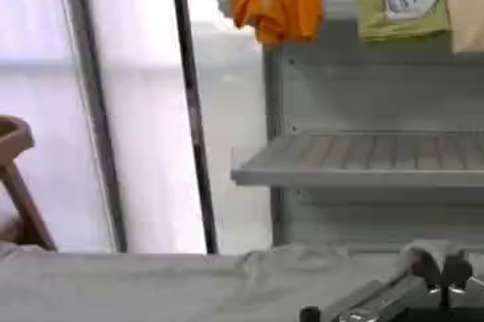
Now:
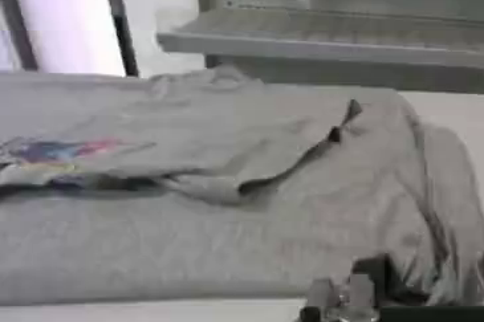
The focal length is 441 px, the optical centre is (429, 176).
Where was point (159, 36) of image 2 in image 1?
[233, 173]
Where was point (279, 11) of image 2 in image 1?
[340, 134]
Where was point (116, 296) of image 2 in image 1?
out of view
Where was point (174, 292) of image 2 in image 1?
out of view
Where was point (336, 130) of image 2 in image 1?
out of view
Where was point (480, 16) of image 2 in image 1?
out of view
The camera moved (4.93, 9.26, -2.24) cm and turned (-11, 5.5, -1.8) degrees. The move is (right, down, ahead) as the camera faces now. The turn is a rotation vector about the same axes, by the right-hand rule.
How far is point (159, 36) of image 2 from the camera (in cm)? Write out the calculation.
In image 1: (233, 173)
Lens distortion: small
Without the rotation = (233, 173) rotated by (11, -5.5, 1.8) degrees = (176, 77)
Shift in y = 77 - 36 = 41 px
Pixels from centre = 77 - 176 = -99 px
Depth = (focal length * move down - pixels from centre * move ahead) / shift = (441 * 9.26 - (-99) * (-2.24)) / 41 = (4083.66 - 221.76) / 41 = 3861.9 / 41 = 94.2 cm
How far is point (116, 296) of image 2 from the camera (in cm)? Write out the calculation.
In image 1: out of view, so can't triangulate
Estimated depth ≈ 20.0 cm
